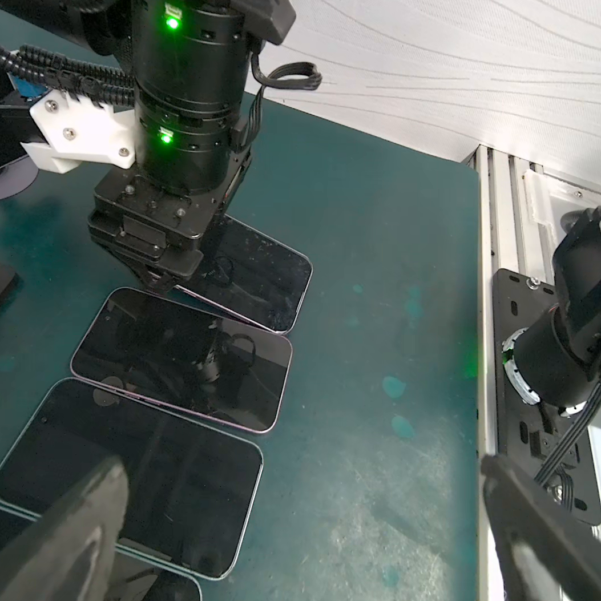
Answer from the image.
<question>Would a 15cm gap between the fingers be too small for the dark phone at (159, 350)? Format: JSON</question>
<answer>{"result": false}</answer>
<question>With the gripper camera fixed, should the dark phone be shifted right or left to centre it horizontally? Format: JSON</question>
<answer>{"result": "right"}</answer>
